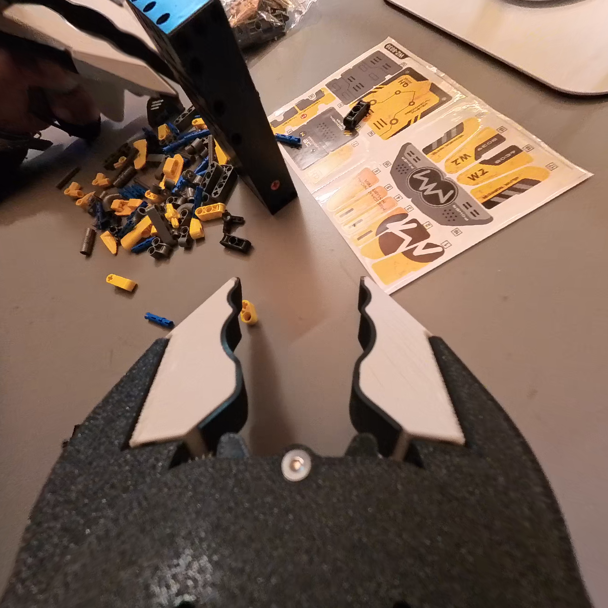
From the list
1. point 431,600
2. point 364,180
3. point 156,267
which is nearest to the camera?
point 431,600

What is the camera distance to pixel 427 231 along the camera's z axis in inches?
6.09

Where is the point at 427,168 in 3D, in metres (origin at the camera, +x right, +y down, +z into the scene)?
(0.081, -0.089, 0.168)

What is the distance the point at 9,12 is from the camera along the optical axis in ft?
0.544

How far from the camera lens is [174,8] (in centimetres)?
9.6

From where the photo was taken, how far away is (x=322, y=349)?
148 mm

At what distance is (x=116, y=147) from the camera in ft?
0.874

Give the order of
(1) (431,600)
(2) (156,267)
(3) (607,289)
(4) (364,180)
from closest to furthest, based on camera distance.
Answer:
1. (1) (431,600)
2. (3) (607,289)
3. (4) (364,180)
4. (2) (156,267)

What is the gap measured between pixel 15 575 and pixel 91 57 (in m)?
0.276

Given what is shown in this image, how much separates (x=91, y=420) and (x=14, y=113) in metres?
0.332

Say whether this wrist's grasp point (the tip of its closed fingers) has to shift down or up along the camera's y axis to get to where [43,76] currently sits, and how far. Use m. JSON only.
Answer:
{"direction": "up", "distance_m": 0.172}

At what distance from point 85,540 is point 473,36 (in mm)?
322

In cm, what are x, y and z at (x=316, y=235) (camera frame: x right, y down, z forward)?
(0.8, -4.7, 17.4)

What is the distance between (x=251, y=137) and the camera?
0.137m

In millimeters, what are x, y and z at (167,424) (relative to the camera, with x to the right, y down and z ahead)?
(-34, 30, 64)

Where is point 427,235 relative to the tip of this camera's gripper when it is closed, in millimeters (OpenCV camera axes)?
(74, -27, 1)

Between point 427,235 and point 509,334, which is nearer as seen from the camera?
point 509,334

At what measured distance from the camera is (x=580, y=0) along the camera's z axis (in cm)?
17.2

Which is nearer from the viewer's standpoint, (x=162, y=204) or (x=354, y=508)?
(x=354, y=508)

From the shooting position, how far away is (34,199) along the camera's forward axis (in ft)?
0.900

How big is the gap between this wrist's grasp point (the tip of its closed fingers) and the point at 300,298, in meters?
0.015

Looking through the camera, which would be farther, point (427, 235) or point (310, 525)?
point (427, 235)

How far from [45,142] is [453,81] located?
15.90 inches

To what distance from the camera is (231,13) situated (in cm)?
24.1

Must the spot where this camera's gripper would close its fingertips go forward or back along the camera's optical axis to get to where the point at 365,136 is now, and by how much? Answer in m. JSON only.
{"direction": "forward", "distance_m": 0.036}

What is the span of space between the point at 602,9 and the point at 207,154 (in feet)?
0.952

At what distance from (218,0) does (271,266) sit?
118 millimetres
